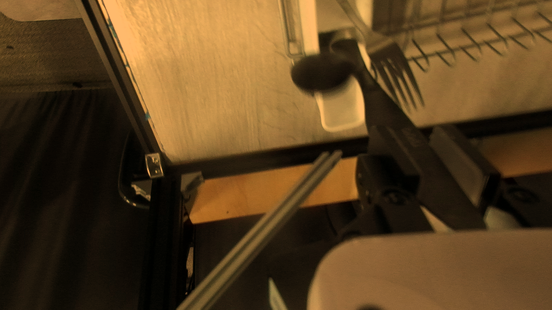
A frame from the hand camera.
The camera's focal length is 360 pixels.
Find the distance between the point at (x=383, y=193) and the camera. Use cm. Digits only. 11.9
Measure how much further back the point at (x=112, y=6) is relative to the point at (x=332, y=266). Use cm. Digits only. 25.6
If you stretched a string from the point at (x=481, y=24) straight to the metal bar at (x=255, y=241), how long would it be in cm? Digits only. 35.3
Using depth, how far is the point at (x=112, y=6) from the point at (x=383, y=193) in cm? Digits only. 32.6
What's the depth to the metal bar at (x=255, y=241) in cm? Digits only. 42.1
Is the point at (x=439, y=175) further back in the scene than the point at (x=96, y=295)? No
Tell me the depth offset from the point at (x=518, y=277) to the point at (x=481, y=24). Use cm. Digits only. 33.0
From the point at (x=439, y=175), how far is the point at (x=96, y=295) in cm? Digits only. 88.0
